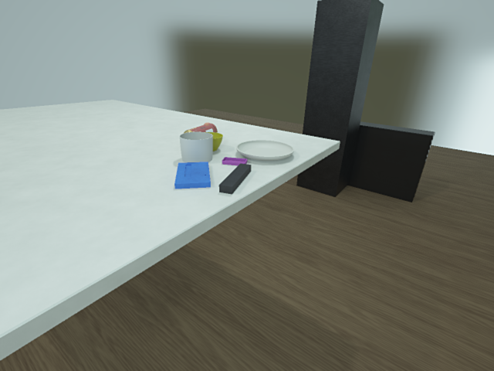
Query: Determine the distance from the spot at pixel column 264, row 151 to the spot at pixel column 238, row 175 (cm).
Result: 25.0
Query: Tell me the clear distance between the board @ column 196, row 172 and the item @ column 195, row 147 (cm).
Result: 1.8
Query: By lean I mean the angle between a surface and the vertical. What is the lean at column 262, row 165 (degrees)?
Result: 90
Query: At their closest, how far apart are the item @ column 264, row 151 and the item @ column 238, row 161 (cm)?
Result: 1.0
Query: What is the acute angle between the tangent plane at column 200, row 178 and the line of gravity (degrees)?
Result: 90
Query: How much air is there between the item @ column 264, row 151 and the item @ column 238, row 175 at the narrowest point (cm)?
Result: 6.2
